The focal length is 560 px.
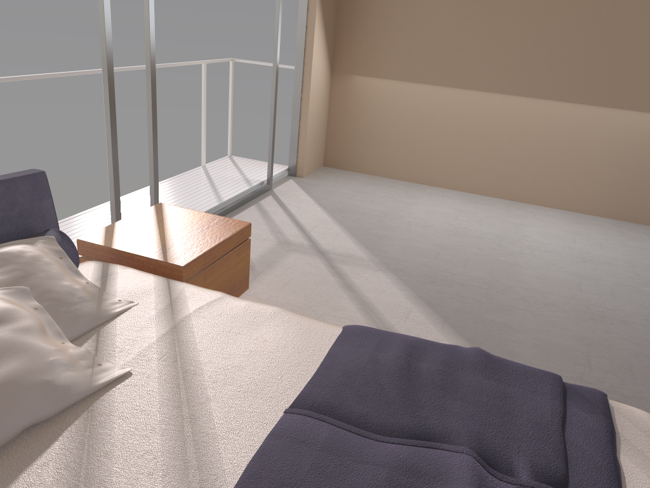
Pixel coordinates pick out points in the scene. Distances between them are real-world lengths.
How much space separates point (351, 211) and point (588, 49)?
2.59 m

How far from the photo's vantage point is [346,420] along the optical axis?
1532 mm

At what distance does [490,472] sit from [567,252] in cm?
353

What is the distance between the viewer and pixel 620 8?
16.0 ft

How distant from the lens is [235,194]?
16.1ft

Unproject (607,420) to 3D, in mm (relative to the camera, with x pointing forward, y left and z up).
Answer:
(1636, -822, -514)

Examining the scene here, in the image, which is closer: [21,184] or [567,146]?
[21,184]

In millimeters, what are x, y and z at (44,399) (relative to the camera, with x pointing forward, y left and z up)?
(1447, 720, -401)

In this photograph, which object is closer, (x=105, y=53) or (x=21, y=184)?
(x=21, y=184)

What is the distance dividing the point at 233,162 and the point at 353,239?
81.7 inches

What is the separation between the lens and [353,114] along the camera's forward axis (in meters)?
6.01

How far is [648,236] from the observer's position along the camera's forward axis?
506 cm

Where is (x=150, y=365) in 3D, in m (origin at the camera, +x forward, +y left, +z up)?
(1.72, 0.53, -0.37)

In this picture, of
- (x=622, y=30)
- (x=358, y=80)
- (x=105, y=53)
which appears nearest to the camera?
(x=105, y=53)

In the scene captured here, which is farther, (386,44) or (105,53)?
(386,44)

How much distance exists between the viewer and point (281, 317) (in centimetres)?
205

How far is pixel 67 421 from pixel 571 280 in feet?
11.6

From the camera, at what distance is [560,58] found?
16.9 feet

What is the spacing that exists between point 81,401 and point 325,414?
0.67 m

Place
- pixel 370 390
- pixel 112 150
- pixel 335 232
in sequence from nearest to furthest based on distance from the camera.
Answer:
1. pixel 370 390
2. pixel 112 150
3. pixel 335 232

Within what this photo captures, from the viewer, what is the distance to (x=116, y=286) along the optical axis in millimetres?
2141

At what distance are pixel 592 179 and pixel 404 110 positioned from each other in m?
1.95

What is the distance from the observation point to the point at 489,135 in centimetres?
560
